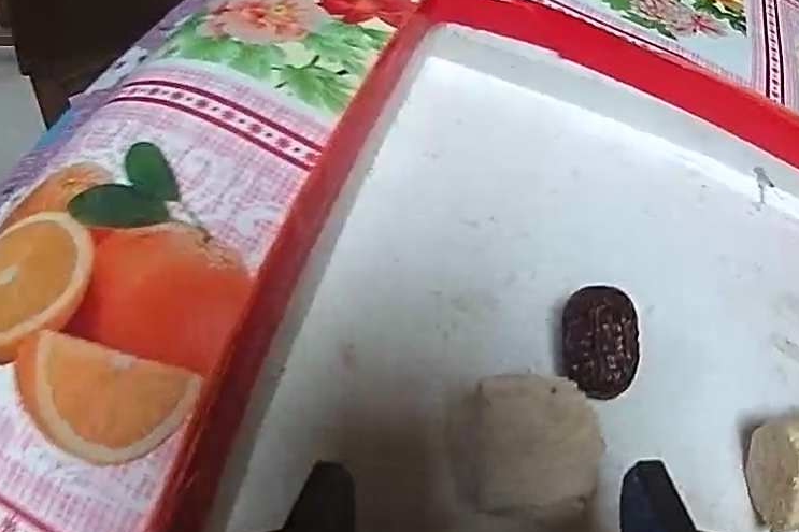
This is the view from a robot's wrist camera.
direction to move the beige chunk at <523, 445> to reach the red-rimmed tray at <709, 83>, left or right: right
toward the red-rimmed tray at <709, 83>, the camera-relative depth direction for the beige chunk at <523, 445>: farther
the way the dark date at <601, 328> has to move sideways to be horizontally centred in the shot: left.
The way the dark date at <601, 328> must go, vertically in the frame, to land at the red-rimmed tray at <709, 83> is up.
